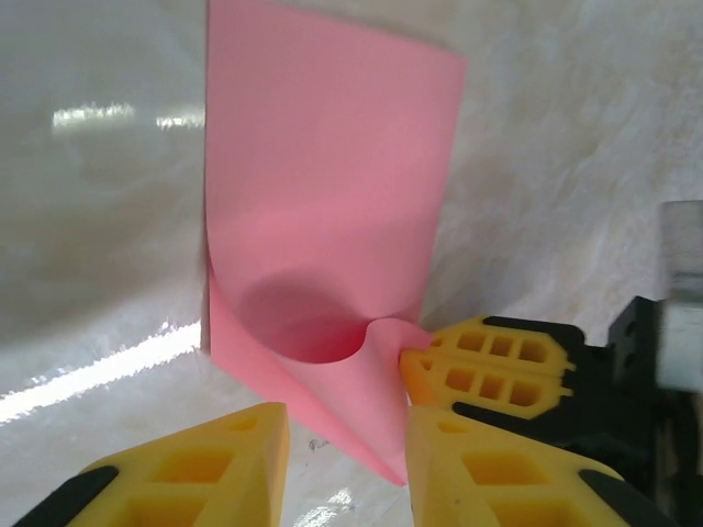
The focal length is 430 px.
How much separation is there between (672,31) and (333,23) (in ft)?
0.843

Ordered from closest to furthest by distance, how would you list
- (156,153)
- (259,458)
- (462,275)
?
(259,458), (156,153), (462,275)

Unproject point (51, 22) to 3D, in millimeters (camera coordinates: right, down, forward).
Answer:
(-57, -47, 83)

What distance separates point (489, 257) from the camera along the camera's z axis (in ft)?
0.688

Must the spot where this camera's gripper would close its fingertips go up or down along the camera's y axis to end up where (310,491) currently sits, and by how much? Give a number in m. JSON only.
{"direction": "down", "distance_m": 0.060}

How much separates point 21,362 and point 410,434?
0.089m

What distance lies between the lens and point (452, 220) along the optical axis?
7.16 inches

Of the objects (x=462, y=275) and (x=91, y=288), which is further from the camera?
(x=462, y=275)

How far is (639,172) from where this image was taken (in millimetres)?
300

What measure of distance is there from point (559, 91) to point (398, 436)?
0.573ft

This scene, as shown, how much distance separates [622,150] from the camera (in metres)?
0.269

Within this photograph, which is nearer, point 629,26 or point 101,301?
point 101,301

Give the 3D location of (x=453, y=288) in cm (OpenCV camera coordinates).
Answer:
(5.0, 1.0, 19.9)

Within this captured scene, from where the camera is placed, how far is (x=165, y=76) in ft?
0.321

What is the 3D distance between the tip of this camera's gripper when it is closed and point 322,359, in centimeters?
6.5

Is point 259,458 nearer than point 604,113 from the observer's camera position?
Yes

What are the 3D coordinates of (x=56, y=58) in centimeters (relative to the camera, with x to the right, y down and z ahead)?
(-5.7, -4.1, 8.5)

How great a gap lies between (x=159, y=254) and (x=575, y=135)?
8.45 inches

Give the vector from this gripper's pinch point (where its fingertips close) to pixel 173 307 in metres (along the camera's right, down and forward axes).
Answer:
(-0.047, -0.023, 0.023)

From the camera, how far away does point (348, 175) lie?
140 millimetres

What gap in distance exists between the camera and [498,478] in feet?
0.236

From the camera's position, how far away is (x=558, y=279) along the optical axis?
10.64 inches

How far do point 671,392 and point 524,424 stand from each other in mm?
45

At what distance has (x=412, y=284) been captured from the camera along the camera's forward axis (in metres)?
0.178

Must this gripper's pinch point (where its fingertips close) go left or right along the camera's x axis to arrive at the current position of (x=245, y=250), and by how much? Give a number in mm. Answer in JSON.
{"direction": "left", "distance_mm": 29}

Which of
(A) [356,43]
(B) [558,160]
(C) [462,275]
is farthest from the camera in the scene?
(B) [558,160]

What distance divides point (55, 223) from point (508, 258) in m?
0.195
